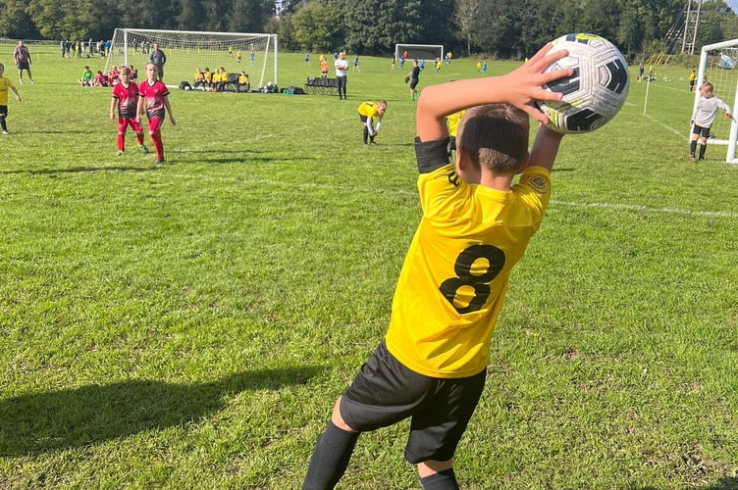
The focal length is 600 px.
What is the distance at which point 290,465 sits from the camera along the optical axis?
3.39m

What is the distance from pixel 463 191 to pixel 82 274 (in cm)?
520

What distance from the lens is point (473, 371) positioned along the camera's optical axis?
2.31 metres

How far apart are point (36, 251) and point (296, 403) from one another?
4305mm

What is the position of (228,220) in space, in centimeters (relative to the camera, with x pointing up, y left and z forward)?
(34, 193, 820)

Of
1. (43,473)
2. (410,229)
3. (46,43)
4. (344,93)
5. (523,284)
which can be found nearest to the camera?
(43,473)

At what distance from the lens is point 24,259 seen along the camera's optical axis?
6.44 m

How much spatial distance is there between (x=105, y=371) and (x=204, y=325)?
3.11ft

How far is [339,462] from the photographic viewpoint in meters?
2.49

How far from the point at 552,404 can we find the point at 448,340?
2188 mm

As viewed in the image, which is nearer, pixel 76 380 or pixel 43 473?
pixel 43 473

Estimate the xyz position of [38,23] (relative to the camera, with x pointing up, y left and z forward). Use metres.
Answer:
(28.30, 42.05, 76.06)

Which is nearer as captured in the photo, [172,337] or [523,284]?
[172,337]

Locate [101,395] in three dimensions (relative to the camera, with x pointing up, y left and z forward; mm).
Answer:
(-1007, 1788, 3994)

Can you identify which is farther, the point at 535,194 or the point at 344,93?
the point at 344,93

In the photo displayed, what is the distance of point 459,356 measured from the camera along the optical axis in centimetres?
225

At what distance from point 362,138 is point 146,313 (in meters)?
12.1

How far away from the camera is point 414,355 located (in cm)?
225

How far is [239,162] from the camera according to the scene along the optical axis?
12.3 m

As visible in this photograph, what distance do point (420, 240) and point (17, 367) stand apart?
3.53 m

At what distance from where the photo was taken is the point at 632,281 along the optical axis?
249 inches

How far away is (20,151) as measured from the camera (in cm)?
1259

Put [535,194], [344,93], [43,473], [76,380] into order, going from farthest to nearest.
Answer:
[344,93] > [76,380] > [43,473] > [535,194]
